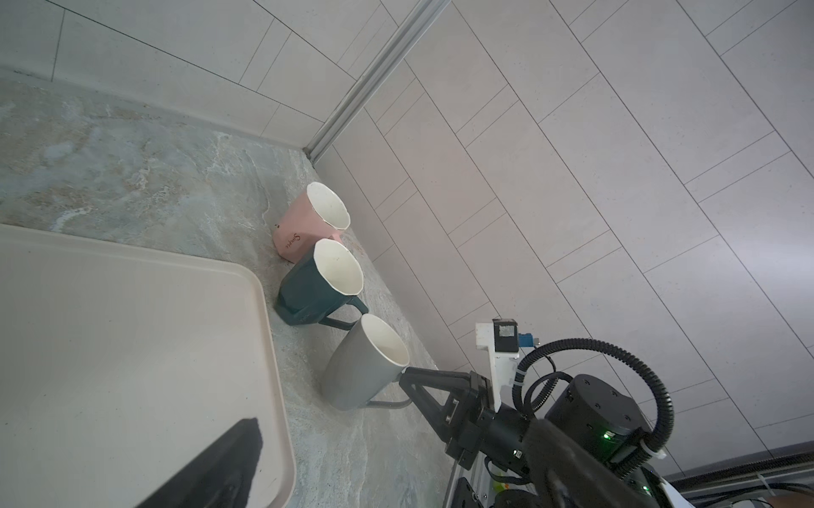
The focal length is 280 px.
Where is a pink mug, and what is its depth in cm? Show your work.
Position in the image: (315, 219)
Edge pixels: (284, 257), (338, 197)
Apparent size = √((338 − 284)² + (257 − 197)²) = 81 px
Physical size ≈ 12.6 cm
Depth = focal length × physical size ÷ apparent size = 280 × 12.6 ÷ 81 = 43.6 cm
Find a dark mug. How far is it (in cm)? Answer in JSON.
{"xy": [323, 282], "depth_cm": 33.4}
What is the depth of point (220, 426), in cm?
28.1
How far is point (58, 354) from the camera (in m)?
0.224
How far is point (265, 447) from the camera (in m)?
0.302
